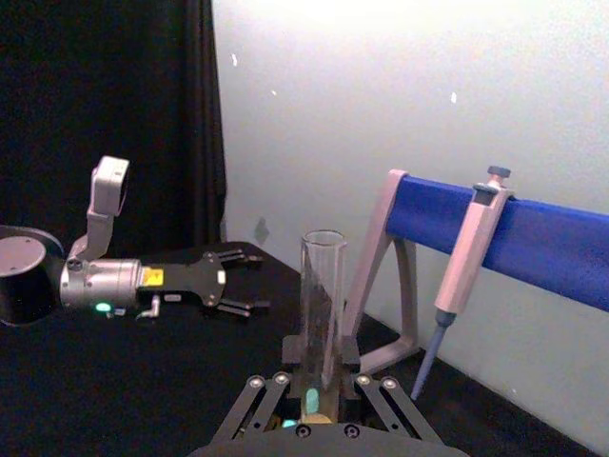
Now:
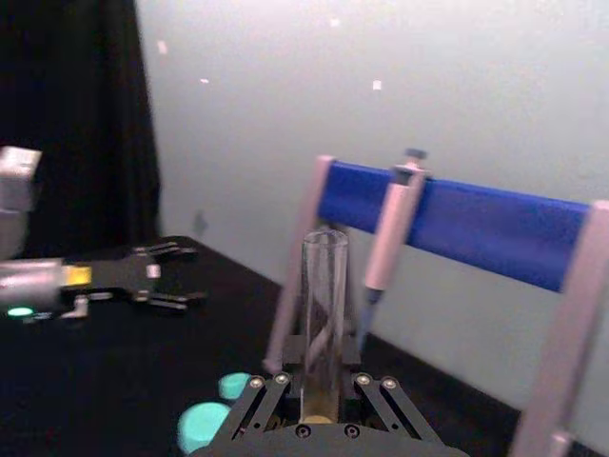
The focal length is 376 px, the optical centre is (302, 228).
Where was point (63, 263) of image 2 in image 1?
[139, 264]
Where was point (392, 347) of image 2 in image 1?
[458, 370]
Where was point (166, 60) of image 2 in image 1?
[236, 72]
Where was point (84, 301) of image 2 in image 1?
[157, 302]
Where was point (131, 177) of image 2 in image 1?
[200, 184]
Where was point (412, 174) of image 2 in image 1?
[493, 193]
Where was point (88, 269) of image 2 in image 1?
[161, 272]
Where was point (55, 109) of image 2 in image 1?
[136, 120]
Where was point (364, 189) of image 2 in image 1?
[439, 207]
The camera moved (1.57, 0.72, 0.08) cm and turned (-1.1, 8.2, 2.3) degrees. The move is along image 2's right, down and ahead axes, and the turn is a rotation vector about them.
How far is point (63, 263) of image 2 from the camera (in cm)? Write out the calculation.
Same point in image 1: (139, 264)
Lens distortion: small
Corrected for the turn = (139, 264) rotated by (1.1, -8.2, -2.3) degrees = (72, 267)
Parallax in x = 72 - 63 = 9 px, too small to triangulate
Depth ~ 40.9 cm
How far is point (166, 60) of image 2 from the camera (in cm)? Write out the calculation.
Same point in image 1: (236, 72)
Lens distortion: small
Corrected for the turn = (236, 72) rotated by (1.1, -8.2, -2.3) degrees = (171, 61)
Parallax in x = 171 - 166 = 5 px, too small to triangulate
Depth ~ 87.6 cm
